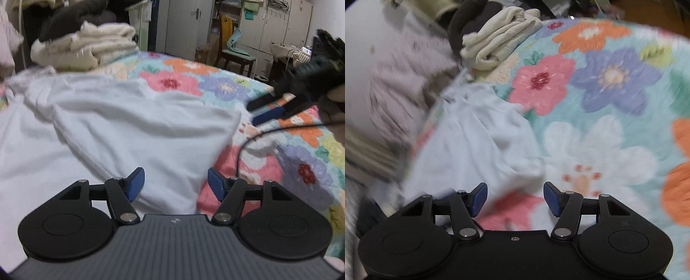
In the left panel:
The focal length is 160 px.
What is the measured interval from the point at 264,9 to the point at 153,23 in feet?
6.570

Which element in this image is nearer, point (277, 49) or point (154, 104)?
point (154, 104)

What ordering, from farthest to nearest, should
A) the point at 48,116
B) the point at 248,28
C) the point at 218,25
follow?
the point at 218,25 > the point at 248,28 > the point at 48,116

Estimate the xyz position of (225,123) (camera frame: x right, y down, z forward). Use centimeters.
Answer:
(7.1, -1.4, 21.8)

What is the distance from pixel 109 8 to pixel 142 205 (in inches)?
61.13

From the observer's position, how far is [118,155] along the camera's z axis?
181 mm

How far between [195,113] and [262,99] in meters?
0.100

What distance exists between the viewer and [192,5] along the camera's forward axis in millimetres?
2111

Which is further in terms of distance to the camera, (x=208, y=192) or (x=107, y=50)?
(x=107, y=50)

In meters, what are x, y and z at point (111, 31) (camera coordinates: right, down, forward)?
(-0.209, -0.337, 0.425)

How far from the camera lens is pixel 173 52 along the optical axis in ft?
9.406

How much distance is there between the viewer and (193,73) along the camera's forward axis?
0.450 m

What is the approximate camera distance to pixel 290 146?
0.266 meters

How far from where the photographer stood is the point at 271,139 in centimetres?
27.6

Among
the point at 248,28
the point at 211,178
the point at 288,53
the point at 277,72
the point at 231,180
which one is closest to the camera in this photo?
the point at 231,180

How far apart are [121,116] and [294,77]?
24.1 cm

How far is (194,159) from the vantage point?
190 millimetres

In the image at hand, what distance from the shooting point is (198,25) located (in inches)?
90.62

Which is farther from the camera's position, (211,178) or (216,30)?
(216,30)

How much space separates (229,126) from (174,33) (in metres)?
3.049

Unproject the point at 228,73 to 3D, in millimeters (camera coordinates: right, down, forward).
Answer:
(181, -203, 496)

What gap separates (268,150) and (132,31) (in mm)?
575

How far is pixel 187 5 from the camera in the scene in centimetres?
215.3
